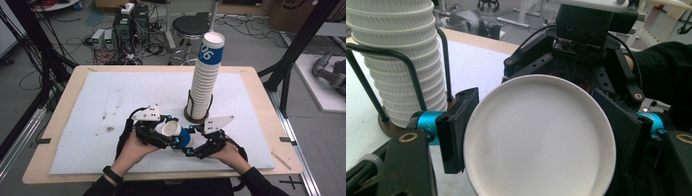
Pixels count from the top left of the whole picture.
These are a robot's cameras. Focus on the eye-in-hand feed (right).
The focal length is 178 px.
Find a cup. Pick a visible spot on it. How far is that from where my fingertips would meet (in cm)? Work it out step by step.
Where the fingertips would meet: at (535, 107), depth: about 11.2 cm
Cup: at (537, 139), depth: about 7.6 cm
Forward = object depth - fingertip depth = 7.6 - 11.2 = -3.6 cm
Right of the fingertips: about -0.2 cm
Down from the fingertips: about 1.1 cm
Straight-line distance = sqrt(forward^2 + right^2 + down^2) = sqrt((-3.6)^2 + (-0.2)^2 + 1.1^2) = 3.8 cm
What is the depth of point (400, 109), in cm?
21.6
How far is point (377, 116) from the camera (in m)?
0.260
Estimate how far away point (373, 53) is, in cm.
16.4
